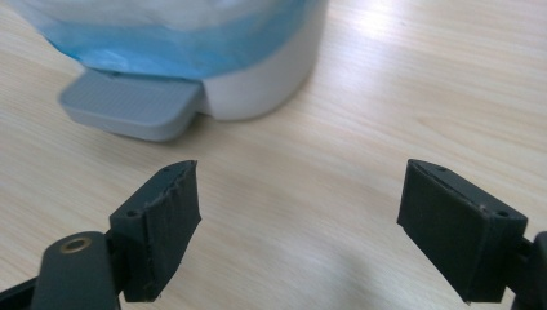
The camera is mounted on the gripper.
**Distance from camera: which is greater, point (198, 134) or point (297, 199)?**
point (198, 134)

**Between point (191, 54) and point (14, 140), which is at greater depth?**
point (14, 140)

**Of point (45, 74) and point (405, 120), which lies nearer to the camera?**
point (405, 120)

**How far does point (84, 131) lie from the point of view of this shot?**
172 mm

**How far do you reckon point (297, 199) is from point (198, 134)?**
72 mm

